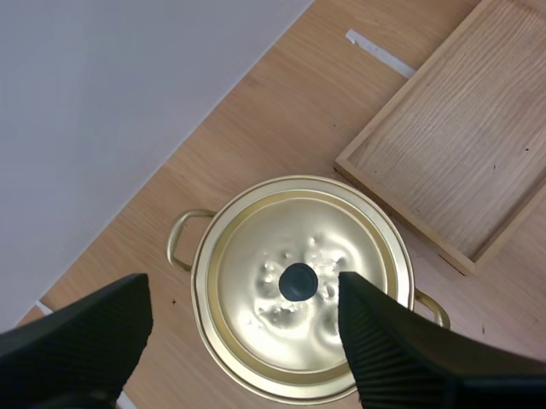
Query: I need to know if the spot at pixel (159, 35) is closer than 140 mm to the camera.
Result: no
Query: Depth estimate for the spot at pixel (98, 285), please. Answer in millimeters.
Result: 355 mm, roughly.
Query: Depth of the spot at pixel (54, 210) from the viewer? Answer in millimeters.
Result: Estimated at 290 mm.
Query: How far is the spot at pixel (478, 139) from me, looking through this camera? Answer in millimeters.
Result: Close to 315 mm.
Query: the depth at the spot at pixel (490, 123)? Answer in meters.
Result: 0.316 m, roughly.
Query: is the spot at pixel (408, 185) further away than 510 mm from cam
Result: no
